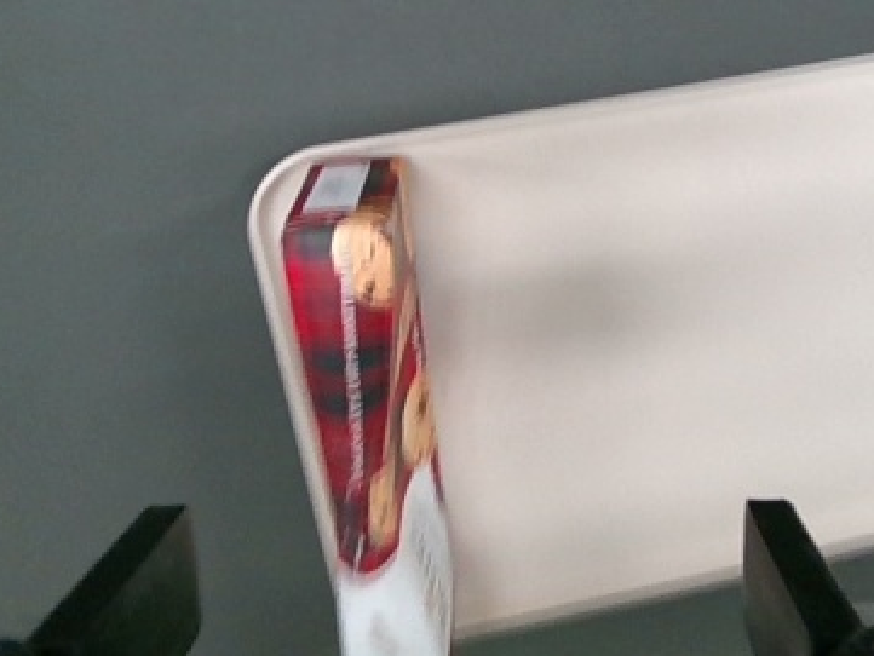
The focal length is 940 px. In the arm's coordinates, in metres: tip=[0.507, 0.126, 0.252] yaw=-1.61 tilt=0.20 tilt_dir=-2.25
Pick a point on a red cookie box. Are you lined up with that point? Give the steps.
Red cookie box: pixel (349, 265)
Going straight down, the gripper lands at: (409, 179)
Gap right in the picture ≈ -0.021 m
Gap up in the picture ≈ 0.001 m
Picture right, in the arm's axes = (cos(yaw), sin(yaw)) = (cos(-1.61), sin(-1.61)) = (-0.039, -0.999)
Picture up, in the arm's axes = (-sin(yaw), cos(yaw)) = (0.999, -0.039)
Move = gap right × picture right + gap up × picture up = -0.021 × (-0.039, -0.999) + 0.001 × (0.999, -0.039) = (0.002, 0.021) m
Goal = tip + move = (0.507, 0.126) + (0.002, 0.021) = (0.509, 0.147) m
Length of the move = √(0.002² + 0.021²) = 0.021 m
Lined up (within 0.02 m)? 0.021 ≥ 0.02, so no
